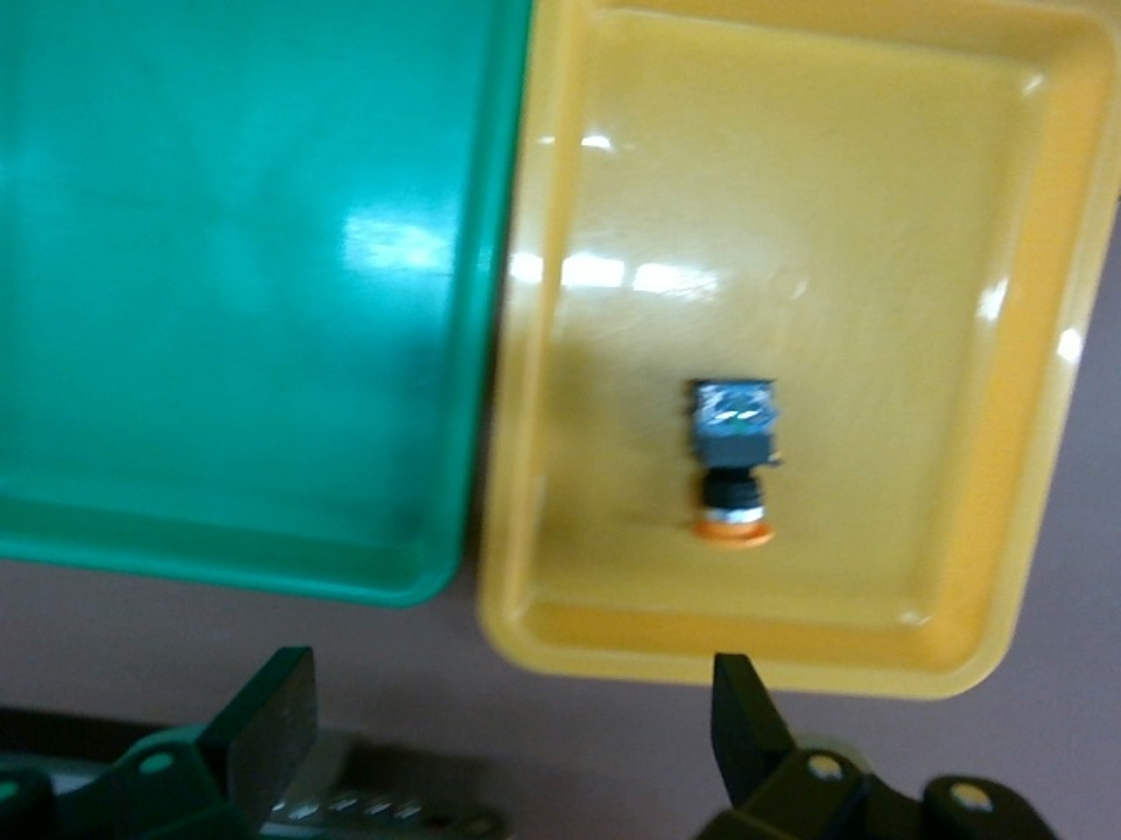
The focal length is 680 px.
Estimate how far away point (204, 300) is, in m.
0.31
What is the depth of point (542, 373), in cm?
31.3
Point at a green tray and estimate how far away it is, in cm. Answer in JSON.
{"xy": [254, 191], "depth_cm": 30.7}
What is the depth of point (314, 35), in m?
0.30
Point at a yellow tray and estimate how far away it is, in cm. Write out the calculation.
Position in the image: (846, 202)
Edge pixels: (505, 310), (1077, 356)
Apparent size = √((1077 − 505)² + (356 − 310)²) = 574 px
True size ≈ 26.6 cm
Depth = focal length × true size / apparent size = 680 × 26.6 / 574 = 31.5 cm
